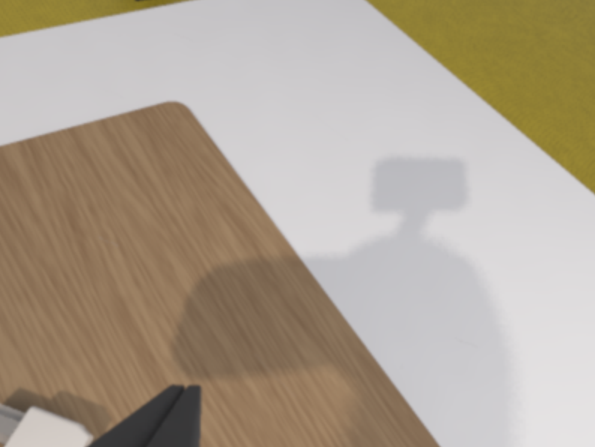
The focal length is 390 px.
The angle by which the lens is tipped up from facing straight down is 36 deg.
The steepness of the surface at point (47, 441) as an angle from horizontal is 0 deg.
